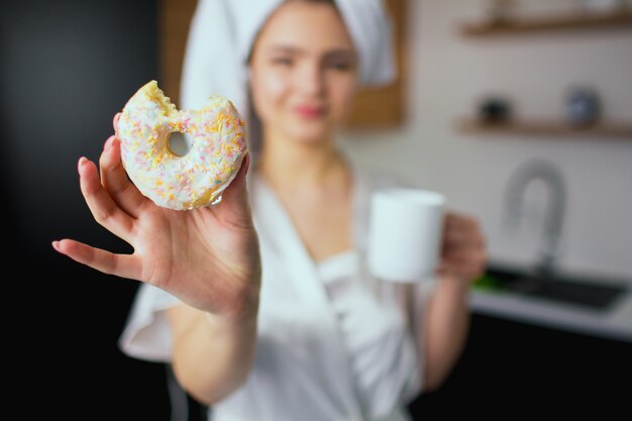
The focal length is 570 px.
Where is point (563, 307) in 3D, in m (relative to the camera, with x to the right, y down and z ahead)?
(0.81, 0.32, 1.88)

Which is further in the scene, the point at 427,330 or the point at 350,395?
the point at 427,330

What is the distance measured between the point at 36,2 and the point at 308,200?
6.13ft

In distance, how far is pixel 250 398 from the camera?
2.95 ft

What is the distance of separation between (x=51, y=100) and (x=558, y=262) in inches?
88.2

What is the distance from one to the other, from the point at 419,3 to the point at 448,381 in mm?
1689

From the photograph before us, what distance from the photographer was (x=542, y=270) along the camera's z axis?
231cm

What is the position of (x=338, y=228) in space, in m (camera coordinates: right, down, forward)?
(0.04, 0.03, 1.03)

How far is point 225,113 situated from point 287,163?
19.4 inches

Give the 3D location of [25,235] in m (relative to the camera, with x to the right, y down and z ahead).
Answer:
(-1.22, 0.11, 2.41)

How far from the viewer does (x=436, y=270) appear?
100cm

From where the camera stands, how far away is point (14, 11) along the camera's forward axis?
226 centimetres

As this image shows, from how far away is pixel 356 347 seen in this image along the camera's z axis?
3.04 feet

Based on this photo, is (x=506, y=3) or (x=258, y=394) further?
(x=506, y=3)

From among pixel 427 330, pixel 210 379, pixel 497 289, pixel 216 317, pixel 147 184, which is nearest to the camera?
pixel 147 184

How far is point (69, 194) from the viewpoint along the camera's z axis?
242 cm

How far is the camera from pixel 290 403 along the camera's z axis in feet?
2.97

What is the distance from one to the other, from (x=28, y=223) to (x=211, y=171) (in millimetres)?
2192

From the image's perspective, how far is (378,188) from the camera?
1.09 m

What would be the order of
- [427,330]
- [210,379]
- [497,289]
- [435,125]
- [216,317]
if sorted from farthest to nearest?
[435,125], [497,289], [427,330], [210,379], [216,317]

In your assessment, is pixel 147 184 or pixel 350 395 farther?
pixel 350 395

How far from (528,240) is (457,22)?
103 centimetres

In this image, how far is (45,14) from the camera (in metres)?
2.30
